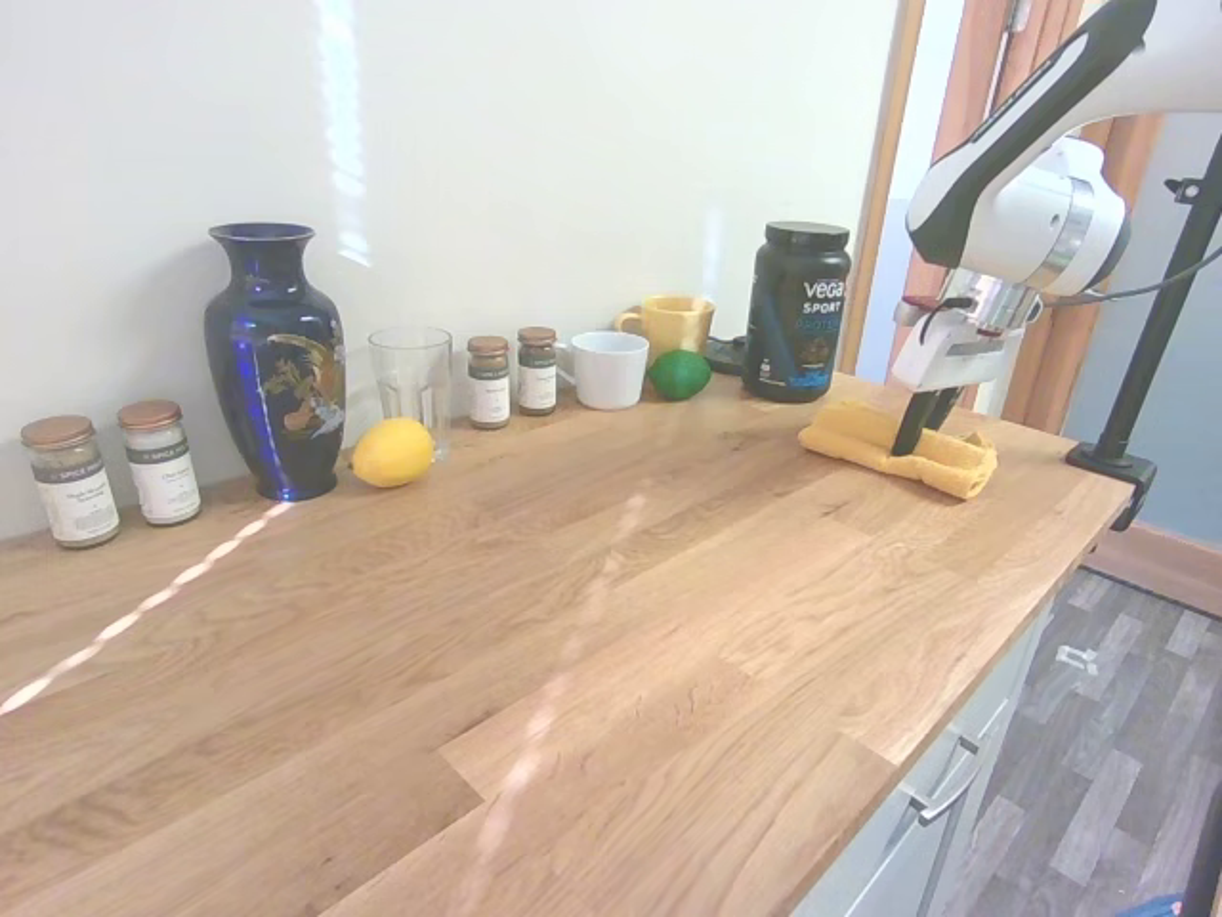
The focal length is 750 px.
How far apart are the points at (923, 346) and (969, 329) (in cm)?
5.5
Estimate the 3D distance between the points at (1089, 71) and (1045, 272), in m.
0.187
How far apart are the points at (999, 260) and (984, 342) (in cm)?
17.0
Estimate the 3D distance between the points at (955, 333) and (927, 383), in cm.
5.4
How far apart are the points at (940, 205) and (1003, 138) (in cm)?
7.5
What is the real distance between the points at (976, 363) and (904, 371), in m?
0.114
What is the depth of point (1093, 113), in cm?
51.3
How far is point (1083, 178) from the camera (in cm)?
63.8
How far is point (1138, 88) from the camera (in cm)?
48.3
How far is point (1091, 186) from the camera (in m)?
0.628
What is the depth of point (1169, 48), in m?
0.460
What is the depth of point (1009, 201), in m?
0.619
